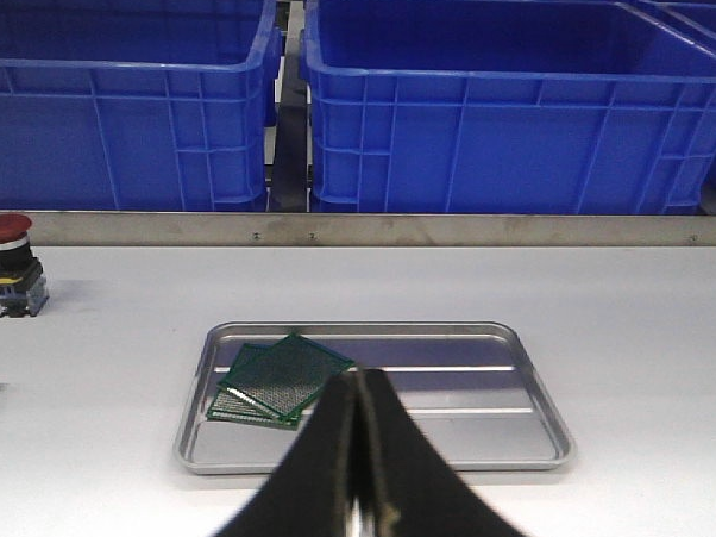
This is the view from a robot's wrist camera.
the tray seen at (528,426) z distance from camera: 364 millimetres.
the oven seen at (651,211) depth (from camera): Oven not visible.
